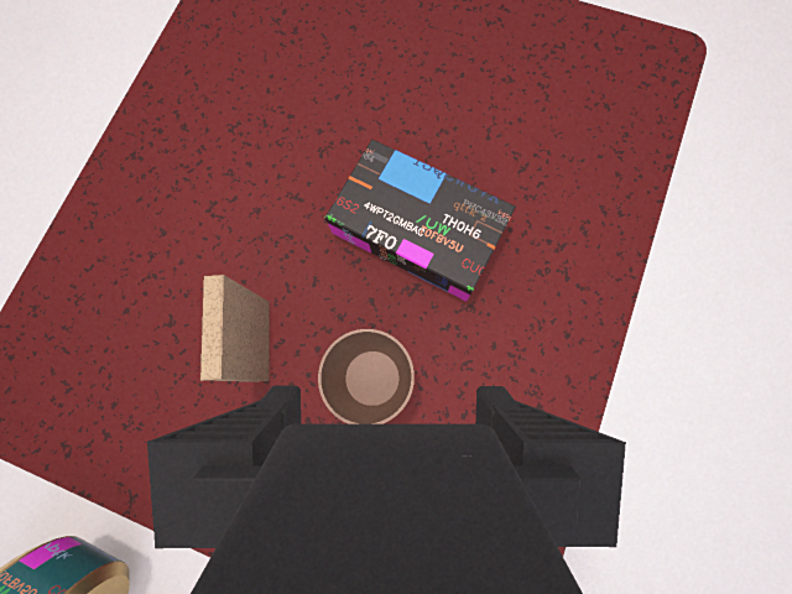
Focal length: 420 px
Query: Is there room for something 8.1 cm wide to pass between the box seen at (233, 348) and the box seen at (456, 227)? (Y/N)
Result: N
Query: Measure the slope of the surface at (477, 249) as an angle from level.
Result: about 0 degrees
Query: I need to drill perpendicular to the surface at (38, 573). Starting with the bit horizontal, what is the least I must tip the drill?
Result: about 21 degrees
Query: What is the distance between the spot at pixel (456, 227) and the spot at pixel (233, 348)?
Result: about 12.9 cm
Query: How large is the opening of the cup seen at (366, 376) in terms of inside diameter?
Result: about 4.4 cm
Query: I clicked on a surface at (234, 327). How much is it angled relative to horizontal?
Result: about 90 degrees
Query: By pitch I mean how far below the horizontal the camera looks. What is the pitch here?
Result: about 78 degrees
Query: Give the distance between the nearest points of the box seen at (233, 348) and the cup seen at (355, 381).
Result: about 3.6 cm
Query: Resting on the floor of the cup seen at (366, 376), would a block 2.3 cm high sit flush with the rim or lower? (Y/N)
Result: Y
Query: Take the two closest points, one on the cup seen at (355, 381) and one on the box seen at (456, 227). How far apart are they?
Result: about 4.2 cm
